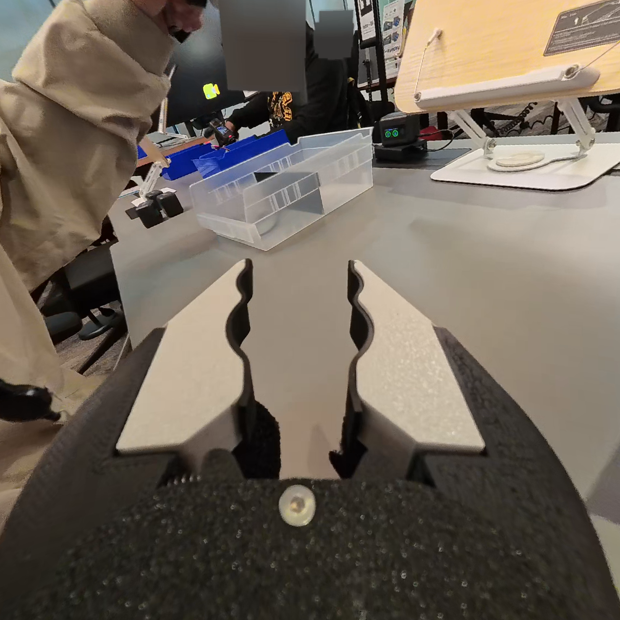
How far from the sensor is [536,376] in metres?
0.208

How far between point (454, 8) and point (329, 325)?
476 mm

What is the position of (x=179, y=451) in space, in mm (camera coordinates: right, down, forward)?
(-26, 28, 63)

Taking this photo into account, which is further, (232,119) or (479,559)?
(232,119)

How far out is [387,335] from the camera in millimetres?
91

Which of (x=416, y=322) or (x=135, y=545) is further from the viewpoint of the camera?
(x=416, y=322)

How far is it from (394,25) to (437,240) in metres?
3.795

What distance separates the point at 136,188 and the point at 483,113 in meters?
2.927

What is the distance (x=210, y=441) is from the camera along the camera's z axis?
0.220 feet

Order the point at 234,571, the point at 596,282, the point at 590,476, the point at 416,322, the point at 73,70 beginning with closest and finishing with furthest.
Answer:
the point at 234,571 → the point at 416,322 → the point at 590,476 → the point at 596,282 → the point at 73,70

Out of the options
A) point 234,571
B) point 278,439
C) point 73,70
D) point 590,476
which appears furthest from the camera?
point 73,70

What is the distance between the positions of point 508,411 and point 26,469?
32.7 cm

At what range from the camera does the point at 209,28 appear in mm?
3113

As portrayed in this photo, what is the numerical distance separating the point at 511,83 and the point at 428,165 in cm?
26.2

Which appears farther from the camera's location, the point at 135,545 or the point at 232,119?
the point at 232,119

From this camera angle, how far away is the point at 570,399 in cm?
19.2

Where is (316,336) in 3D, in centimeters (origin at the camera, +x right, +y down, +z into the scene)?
(0.6, 2.4, 29.5)

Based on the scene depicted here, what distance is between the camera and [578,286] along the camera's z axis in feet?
0.846

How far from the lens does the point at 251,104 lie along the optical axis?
1346 mm

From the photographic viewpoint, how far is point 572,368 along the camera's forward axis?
20.6cm

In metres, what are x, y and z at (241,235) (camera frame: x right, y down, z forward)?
(-0.108, -0.118, 0.472)

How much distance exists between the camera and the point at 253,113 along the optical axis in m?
1.341

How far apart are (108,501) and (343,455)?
167 mm
